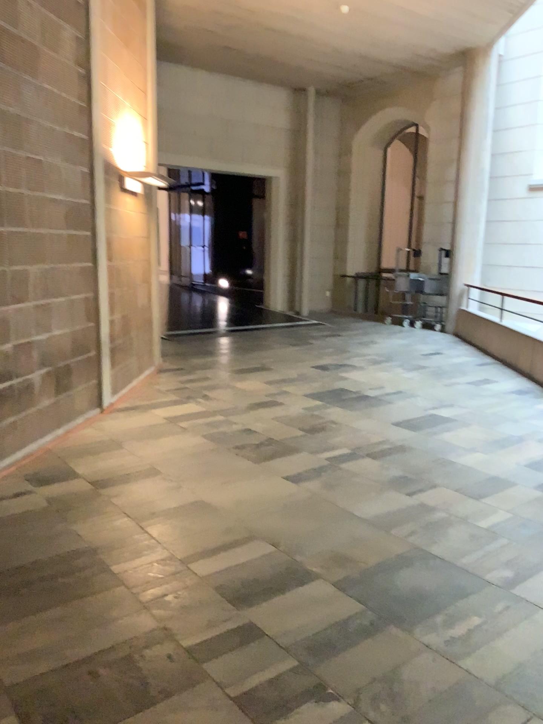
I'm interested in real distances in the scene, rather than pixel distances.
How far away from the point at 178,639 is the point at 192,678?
23cm

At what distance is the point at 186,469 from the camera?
409 centimetres

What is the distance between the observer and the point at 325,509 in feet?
11.5

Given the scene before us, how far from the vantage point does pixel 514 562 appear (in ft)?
9.61

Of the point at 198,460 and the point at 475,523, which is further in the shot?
the point at 198,460

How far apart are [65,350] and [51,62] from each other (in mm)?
2103

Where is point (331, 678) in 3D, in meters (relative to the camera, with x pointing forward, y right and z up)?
(2.12, 0.20, -1.12)

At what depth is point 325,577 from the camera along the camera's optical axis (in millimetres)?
2787

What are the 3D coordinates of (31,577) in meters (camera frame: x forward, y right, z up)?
(2.74, -1.10, -0.98)

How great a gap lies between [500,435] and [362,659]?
10.1 feet

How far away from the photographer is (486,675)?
217 cm

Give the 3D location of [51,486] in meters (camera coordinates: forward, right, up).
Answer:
(3.74, -1.37, -0.78)

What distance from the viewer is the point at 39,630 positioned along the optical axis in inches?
93.1

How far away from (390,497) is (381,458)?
0.69 m

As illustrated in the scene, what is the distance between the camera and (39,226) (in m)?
4.27

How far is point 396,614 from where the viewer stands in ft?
8.24

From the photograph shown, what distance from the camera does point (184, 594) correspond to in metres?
2.62

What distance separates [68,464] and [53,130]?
2.41 metres

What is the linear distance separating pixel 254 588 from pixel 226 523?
2.18 feet
